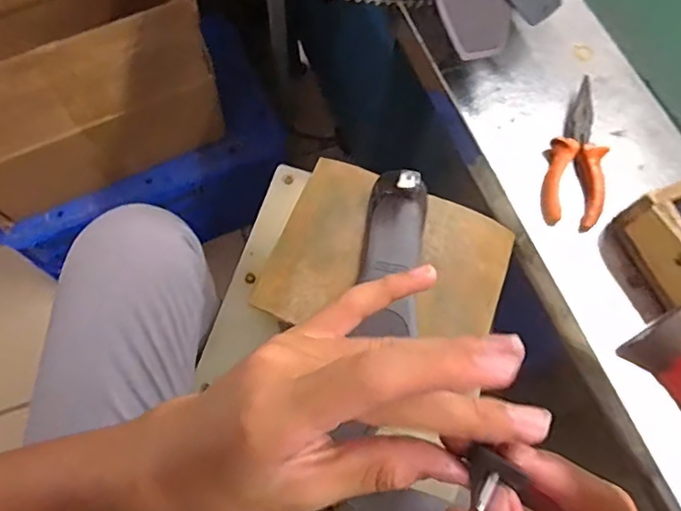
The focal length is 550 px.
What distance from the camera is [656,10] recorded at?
663 millimetres

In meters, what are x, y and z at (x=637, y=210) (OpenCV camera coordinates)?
(0.251, -0.040, 0.482)

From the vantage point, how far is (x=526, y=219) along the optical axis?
531 mm

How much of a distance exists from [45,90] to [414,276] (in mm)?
754

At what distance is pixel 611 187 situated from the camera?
0.537 meters

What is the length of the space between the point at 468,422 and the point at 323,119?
47.49 inches

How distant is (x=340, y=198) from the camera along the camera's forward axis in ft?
1.594

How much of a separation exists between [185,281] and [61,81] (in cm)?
48.3

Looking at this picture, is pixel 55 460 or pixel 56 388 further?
pixel 56 388

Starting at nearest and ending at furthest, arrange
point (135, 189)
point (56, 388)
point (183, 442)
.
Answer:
point (183, 442) → point (56, 388) → point (135, 189)

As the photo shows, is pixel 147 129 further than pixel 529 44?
Yes

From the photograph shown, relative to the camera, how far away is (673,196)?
46.4 cm

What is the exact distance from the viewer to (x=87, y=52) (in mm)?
772

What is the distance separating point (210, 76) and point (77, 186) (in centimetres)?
33.8

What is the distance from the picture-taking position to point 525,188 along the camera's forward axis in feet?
1.768

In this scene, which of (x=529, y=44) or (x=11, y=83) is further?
(x=11, y=83)

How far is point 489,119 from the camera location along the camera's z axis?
1.830 ft

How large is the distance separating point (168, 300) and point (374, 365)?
1.109 ft

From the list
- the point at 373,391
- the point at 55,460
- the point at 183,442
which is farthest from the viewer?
the point at 55,460

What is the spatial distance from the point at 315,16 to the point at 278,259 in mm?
945

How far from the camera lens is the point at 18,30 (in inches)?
38.05

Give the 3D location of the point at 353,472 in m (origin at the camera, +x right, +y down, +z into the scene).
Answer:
(0.004, 0.082, 0.221)

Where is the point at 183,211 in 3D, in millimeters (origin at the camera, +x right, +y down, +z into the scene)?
(-313, -88, 1069)
